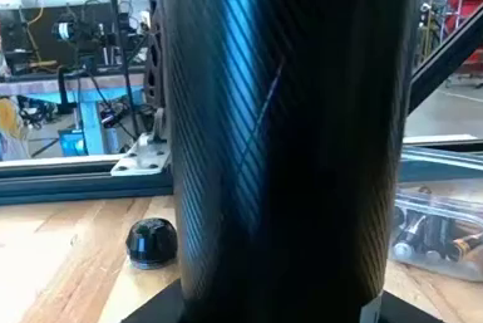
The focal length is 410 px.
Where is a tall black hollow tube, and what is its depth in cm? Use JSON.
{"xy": [286, 57], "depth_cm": 4.9}
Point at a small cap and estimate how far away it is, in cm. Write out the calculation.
Position in the image: (153, 234)
Endpoints: (151, 219), (151, 268)
Size in the image = 268 - 219 = 49 px
True size ≈ 3.3 cm
Depth = focal length · true size / size in the image = 410 · 3.3 / 49 = 27.6 cm
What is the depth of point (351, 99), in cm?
5.2
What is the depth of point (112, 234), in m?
0.320
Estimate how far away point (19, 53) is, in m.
3.130
